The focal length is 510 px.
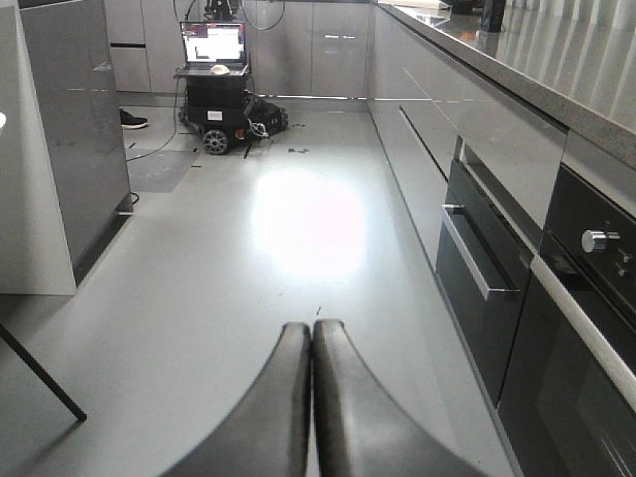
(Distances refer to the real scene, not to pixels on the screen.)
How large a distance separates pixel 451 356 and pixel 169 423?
78.8 centimetres

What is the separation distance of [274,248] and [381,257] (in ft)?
1.38

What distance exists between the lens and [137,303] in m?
1.67

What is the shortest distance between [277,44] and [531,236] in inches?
121.09

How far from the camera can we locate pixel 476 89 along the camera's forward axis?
50.17 inches

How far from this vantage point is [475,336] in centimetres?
133.7

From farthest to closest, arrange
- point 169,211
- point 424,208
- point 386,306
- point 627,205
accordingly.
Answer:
point 169,211
point 424,208
point 386,306
point 627,205

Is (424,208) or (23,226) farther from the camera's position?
(424,208)

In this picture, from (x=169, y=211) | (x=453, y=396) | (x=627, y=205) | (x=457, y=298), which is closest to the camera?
(x=627, y=205)

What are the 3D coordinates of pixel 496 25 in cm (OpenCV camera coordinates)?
(55.3, -66.4, 157.7)

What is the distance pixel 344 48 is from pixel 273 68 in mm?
541

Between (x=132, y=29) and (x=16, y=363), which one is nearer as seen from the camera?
(x=16, y=363)

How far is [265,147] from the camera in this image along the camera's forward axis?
10.180ft

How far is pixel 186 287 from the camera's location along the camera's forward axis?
1758mm

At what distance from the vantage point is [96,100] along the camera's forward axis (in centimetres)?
180.5

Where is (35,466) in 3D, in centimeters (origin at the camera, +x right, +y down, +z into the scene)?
(-61.8, 49.8, 113.8)

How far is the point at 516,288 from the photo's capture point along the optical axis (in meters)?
1.05

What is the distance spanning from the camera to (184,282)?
1783 mm

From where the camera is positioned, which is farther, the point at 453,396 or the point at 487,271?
the point at 453,396

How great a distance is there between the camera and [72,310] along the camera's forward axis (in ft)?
5.34

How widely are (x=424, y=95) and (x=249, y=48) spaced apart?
2165mm

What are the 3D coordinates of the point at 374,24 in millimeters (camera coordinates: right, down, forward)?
(370, -1414, 3320)

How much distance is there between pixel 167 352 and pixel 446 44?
1.20m
